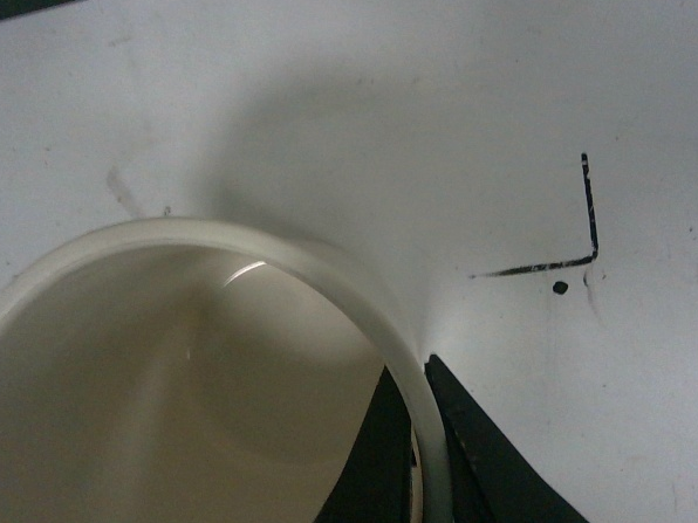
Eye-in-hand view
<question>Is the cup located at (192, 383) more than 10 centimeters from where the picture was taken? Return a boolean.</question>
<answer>true</answer>
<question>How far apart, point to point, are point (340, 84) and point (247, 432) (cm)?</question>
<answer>12.4</answer>
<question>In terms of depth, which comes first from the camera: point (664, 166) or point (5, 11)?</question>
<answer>point (664, 166)</answer>
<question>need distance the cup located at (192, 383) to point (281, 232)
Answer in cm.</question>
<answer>6.0</answer>
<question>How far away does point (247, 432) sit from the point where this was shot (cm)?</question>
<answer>15.7</answer>
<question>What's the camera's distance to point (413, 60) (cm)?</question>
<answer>15.9</answer>
